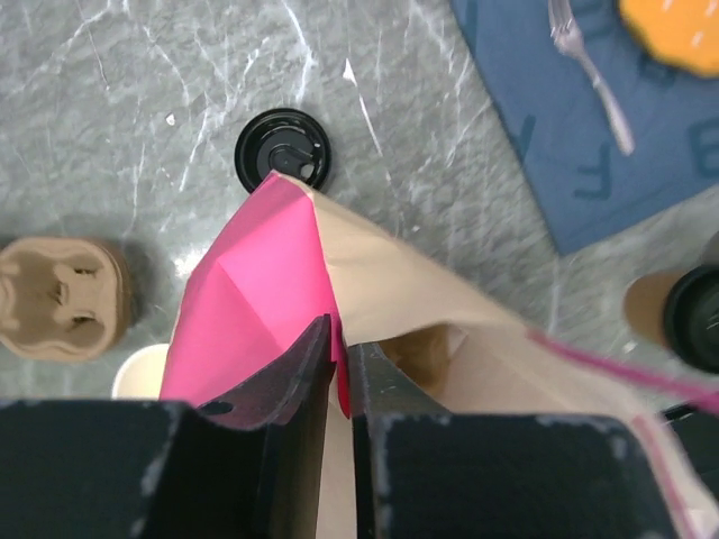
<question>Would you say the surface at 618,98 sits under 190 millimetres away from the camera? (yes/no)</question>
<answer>no</answer>
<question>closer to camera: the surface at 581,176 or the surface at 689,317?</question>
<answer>the surface at 689,317</answer>
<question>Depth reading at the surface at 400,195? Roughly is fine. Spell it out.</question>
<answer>four hundred twenty-five millimetres</answer>
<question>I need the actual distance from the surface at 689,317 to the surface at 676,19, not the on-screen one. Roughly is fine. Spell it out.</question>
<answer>two hundred eighty-four millimetres</answer>
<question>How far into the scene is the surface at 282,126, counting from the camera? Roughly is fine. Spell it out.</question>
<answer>four hundred seven millimetres</answer>
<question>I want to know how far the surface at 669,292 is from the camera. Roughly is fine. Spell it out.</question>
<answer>three hundred forty-seven millimetres</answer>
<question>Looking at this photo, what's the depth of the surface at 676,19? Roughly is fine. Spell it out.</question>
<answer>four hundred six millimetres</answer>
